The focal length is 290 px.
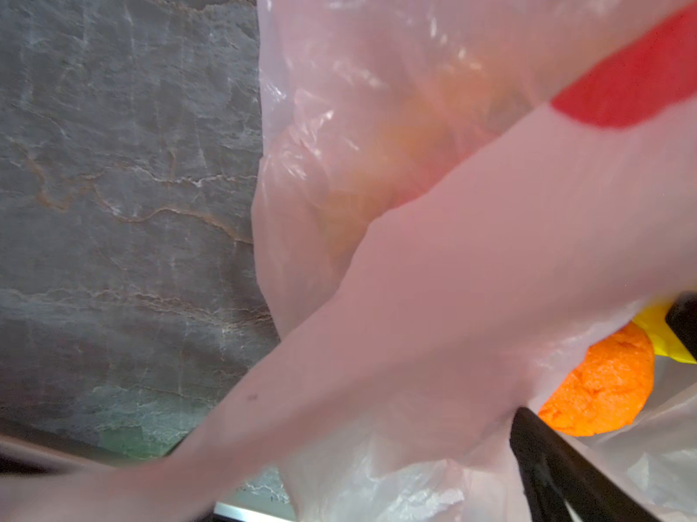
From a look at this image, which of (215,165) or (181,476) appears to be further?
(215,165)

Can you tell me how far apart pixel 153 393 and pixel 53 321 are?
5.6 centimetres

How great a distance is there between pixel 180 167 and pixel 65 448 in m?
0.148

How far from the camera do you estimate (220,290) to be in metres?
0.155

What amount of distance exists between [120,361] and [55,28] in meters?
0.149

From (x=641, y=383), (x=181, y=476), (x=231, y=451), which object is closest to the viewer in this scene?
(x=181, y=476)

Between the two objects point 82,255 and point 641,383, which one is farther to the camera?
point 82,255

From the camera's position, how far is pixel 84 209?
0.492ft

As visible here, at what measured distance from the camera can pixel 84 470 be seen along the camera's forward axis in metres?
0.163

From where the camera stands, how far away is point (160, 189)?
0.151 metres

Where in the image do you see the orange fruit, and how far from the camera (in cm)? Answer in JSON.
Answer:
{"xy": [602, 384], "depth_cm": 10.6}

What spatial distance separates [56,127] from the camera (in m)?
0.147

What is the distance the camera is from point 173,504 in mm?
75

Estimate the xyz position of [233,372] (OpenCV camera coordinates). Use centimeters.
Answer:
(-5.8, 5.4, 15.7)

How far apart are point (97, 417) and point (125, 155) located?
0.122 meters

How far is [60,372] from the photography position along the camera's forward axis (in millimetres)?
154

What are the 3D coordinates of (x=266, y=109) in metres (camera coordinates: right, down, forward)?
(-0.040, -0.070, 0.150)

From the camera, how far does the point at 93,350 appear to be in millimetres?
154

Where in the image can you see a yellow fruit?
(652, 325)
